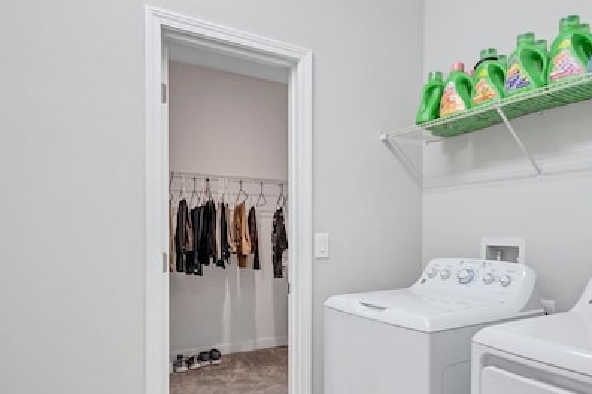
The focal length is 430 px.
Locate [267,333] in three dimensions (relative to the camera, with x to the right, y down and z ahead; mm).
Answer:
(-274, 1425, 4509)

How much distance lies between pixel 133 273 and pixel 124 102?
65cm

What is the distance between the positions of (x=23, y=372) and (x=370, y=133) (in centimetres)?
176

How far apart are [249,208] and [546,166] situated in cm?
317

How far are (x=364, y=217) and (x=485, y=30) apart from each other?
110 cm

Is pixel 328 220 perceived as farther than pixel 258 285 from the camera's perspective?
No

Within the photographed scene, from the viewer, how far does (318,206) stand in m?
2.14

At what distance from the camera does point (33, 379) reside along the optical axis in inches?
63.7

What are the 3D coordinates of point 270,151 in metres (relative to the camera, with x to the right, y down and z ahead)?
(-0.23, -0.46, 4.64)

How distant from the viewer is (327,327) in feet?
5.78

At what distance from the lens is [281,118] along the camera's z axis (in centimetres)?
471

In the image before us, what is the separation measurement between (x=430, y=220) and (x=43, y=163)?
1.76 m

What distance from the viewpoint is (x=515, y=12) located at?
6.35 ft

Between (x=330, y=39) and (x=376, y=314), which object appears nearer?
(x=376, y=314)

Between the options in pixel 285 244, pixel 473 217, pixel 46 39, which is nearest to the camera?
pixel 46 39

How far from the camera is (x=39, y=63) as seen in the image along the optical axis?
1.71 metres

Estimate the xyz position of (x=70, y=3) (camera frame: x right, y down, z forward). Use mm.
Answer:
(-774, -674, 1763)

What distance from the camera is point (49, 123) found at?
170 centimetres

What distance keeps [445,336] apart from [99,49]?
1598 mm

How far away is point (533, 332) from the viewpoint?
99 cm

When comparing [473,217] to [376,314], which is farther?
[473,217]

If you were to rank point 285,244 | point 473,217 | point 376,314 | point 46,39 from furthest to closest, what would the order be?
point 285,244 > point 473,217 > point 46,39 > point 376,314

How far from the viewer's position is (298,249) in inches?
82.0
